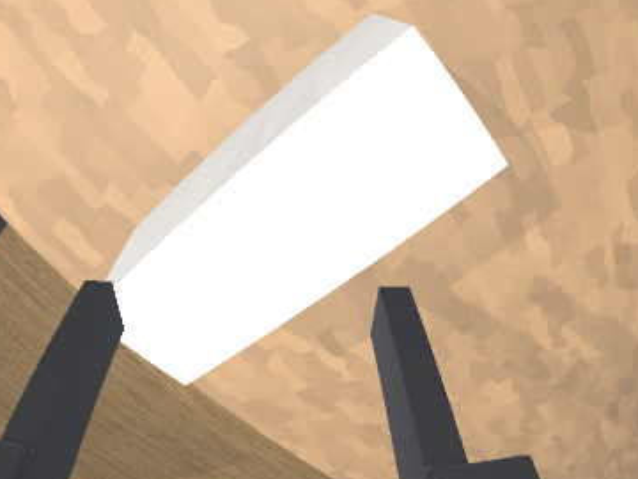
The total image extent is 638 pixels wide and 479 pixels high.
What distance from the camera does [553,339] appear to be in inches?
11.14

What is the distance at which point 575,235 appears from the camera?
23.5cm

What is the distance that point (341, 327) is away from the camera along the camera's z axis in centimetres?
26.3

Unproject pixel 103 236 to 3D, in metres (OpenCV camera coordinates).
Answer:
(-0.119, -0.001, 0.222)

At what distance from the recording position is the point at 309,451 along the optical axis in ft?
1.117

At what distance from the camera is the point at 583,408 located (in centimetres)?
34.1

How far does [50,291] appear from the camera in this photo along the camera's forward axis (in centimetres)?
117.7

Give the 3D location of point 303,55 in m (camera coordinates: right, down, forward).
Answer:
(-0.006, -0.079, 0.178)

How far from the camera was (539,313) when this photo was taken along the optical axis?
26.7 cm

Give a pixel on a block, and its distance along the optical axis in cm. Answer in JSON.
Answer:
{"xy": [300, 199], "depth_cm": 13.6}

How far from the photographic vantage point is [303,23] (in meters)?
0.171
